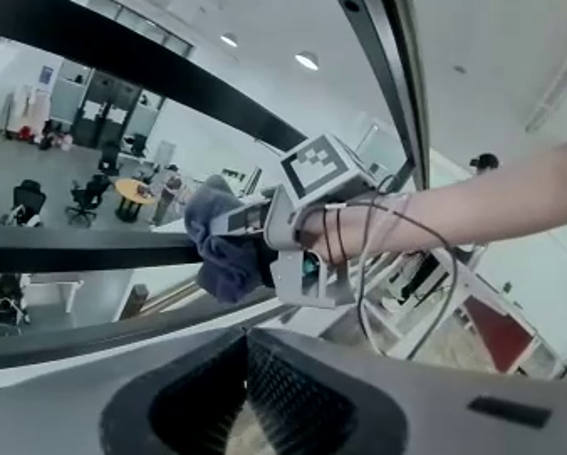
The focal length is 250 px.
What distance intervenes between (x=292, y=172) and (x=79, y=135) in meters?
9.19

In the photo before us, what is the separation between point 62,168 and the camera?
16.788 feet

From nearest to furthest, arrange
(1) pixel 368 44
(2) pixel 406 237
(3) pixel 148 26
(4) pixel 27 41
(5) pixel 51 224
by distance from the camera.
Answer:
(4) pixel 27 41, (2) pixel 406 237, (1) pixel 368 44, (5) pixel 51 224, (3) pixel 148 26

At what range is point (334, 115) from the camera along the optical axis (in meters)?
6.45

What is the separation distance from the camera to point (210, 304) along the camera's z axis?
54.9cm

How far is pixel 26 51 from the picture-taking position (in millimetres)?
3496

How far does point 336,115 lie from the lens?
6443 mm

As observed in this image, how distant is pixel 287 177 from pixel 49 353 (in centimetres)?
39.6

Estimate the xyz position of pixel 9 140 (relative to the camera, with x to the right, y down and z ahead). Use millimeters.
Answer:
(-7418, -2254, 4301)

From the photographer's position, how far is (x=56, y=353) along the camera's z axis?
0.843ft

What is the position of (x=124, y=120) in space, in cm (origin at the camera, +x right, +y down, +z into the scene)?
(-529.2, -360.2, 705.6)

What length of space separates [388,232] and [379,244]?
13 mm

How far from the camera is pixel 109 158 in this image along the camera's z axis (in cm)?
566.7

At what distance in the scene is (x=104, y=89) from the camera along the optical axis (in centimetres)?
596.9

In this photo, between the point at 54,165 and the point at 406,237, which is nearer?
the point at 406,237

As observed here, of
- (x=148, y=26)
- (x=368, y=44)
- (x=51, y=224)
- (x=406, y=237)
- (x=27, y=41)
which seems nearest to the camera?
(x=27, y=41)

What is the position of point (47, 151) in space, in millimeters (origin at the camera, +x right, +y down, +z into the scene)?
(-6621, -2043, 5160)

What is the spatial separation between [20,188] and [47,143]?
14.364 ft

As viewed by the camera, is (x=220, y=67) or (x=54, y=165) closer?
(x=54, y=165)

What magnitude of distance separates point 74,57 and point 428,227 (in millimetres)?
303

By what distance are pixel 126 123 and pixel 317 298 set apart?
370.66 inches

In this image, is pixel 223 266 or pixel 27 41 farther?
pixel 223 266

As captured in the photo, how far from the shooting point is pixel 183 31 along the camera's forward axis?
615.4cm
